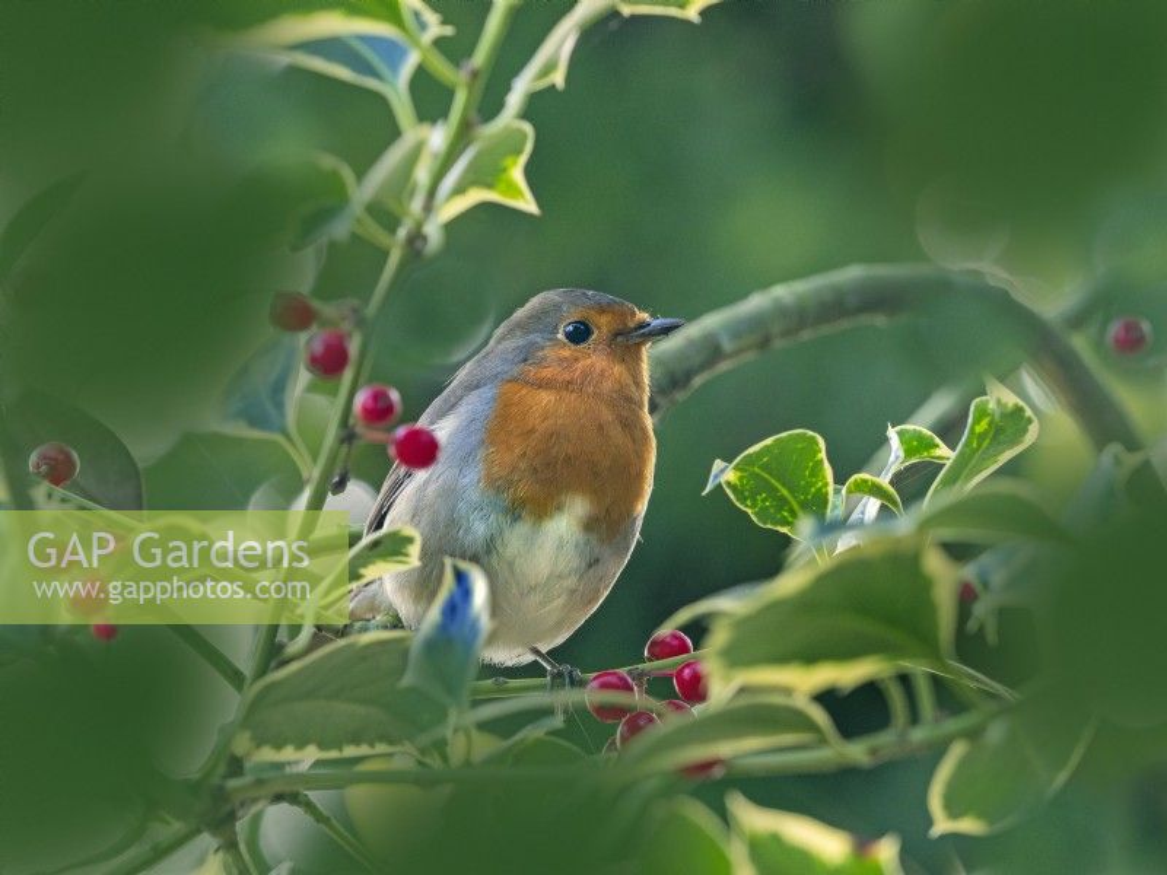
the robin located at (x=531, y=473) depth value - 0.549 m.
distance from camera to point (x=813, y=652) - 0.301 m.
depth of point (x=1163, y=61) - 0.295 m.
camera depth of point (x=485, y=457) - 0.550 m.
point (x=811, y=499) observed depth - 0.387 m.
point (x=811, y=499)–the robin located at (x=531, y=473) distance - 0.171 m.
